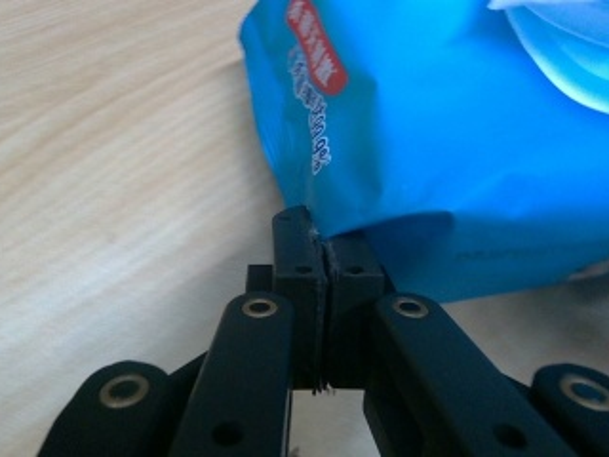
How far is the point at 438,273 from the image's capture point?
0.097m

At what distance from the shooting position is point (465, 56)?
0.286ft

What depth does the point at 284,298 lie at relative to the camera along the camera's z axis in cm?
7.6

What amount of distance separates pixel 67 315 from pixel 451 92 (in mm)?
123

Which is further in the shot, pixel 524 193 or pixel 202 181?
pixel 202 181

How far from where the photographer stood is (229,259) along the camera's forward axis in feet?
0.444

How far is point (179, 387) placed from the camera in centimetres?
6.1

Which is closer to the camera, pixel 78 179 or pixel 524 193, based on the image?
pixel 524 193

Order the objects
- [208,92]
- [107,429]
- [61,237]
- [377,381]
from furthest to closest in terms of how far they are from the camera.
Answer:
[208,92] > [61,237] > [377,381] > [107,429]

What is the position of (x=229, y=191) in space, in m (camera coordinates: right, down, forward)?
(-0.027, -0.013, 0.147)

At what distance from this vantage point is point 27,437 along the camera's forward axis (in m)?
0.107

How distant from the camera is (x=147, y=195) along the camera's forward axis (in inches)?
5.67

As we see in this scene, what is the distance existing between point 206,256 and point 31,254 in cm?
5.9

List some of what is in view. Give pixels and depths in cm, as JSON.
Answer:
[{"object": "red label", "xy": [314, 46], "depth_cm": 10.0}]

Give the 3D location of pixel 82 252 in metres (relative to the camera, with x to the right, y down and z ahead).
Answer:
(-0.074, 0.008, 0.132)

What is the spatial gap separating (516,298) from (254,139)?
10.6cm

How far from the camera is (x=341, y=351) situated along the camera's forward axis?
8.2 centimetres
